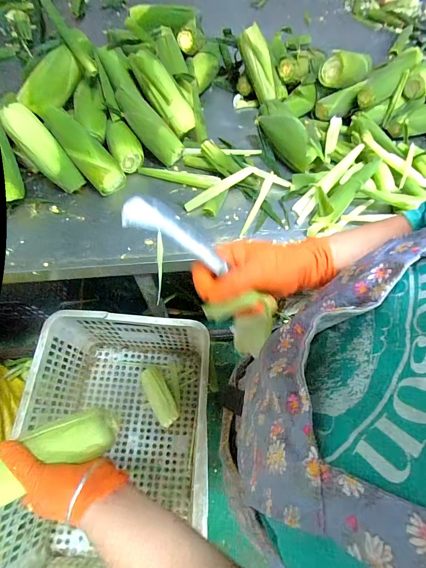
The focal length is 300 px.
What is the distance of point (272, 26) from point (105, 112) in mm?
836

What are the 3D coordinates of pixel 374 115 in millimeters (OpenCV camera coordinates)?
(422, -441, 783)

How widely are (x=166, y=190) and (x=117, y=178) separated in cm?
11.1

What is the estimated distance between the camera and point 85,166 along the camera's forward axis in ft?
2.152

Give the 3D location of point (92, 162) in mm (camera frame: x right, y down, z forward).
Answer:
(-259, -261, 646)

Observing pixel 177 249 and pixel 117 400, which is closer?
pixel 177 249

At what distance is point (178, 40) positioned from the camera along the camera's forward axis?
785mm

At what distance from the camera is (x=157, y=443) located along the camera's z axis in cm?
90.9

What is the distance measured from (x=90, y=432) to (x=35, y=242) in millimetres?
579

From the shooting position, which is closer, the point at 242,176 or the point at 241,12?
the point at 242,176

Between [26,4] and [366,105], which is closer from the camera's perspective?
[366,105]

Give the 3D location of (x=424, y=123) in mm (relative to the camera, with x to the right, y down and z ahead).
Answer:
(552, -420, 784)

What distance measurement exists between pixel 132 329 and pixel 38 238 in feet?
1.115

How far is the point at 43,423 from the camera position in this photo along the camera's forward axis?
0.847m

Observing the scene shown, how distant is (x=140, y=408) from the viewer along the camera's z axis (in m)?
0.937

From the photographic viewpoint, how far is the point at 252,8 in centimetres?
109.6

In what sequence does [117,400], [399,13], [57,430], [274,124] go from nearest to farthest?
[274,124] → [57,430] → [117,400] → [399,13]

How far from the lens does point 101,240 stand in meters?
0.651

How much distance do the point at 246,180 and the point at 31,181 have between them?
1.647ft

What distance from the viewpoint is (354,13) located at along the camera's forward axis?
3.536 ft

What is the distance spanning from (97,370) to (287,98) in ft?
3.211

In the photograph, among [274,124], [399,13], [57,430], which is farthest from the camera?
[399,13]

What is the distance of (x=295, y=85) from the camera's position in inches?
31.25
